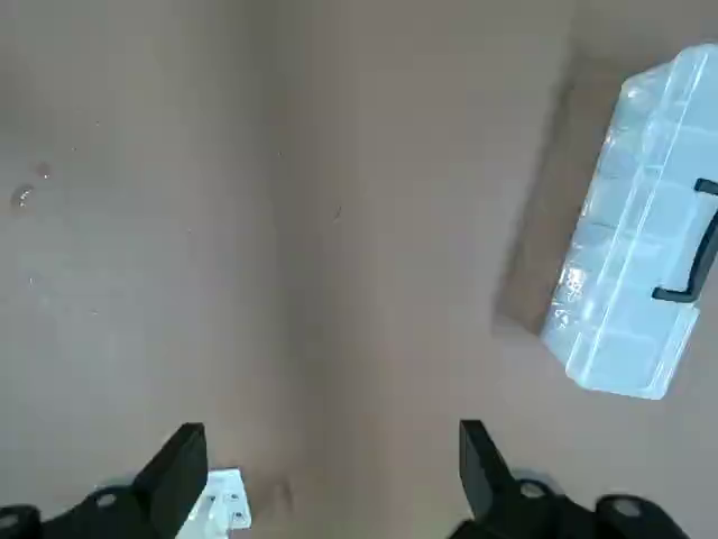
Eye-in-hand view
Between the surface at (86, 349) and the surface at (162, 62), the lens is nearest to the surface at (162, 62).
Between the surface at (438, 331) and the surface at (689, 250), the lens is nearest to the surface at (689, 250).
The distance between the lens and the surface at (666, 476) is 650 mm.
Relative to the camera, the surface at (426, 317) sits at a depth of 587 mm.
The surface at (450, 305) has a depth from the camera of 583 mm.
